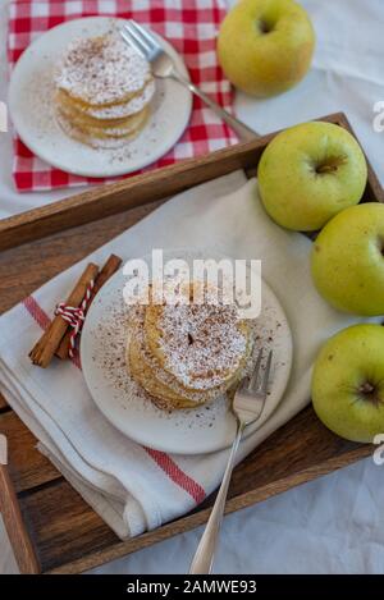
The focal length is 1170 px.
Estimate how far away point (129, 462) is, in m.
0.80
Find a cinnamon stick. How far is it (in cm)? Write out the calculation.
Position in the image: (59, 323)
Edges: (36, 363), (95, 265)
Apparent size = √((95 - 36)² + (363 - 265)²) = 114 px
True size ≈ 8.1 cm
Depth = focal length · true size / apparent size = 1170 · 8.1 / 114 = 83.1 cm
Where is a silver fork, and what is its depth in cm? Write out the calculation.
Position in the image: (243, 416)
Edges: (197, 572), (261, 349)
Apparent size = √((261 - 197)² + (572 - 349)²) = 232 px
True size ≈ 15.9 cm
Depth = focal length · true size / apparent size = 1170 · 15.9 / 232 = 80.2 cm
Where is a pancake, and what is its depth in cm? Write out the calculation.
Position in the image: (178, 356)
Edges: (127, 355), (251, 347)
Apparent size = √((251 - 127)² + (355 - 347)²) = 124 px
True size ≈ 8.5 cm
Depth = focal length · true size / apparent size = 1170 · 8.5 / 124 = 80.2 cm
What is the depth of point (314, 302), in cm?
84.5
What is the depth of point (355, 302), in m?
0.81
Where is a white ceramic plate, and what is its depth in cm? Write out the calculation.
Position in the image: (145, 412)
Edges: (83, 366), (283, 392)
Apparent size = √((283 - 83)² + (392 - 366)²) = 202 px
True size ≈ 13.9 cm
Depth = focal length · true size / apparent size = 1170 · 13.9 / 202 = 80.5 cm
